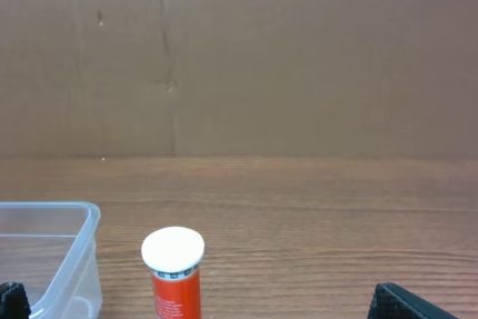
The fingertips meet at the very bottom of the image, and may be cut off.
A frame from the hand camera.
Tell me if the tool tip is pointed at the white cap located at <172, 246> with no more than 20 mm of miss. Nope
Along the approach direction, how far is the white cap located at <172, 246> past the fingertips (millimeters)? 92 mm or so.
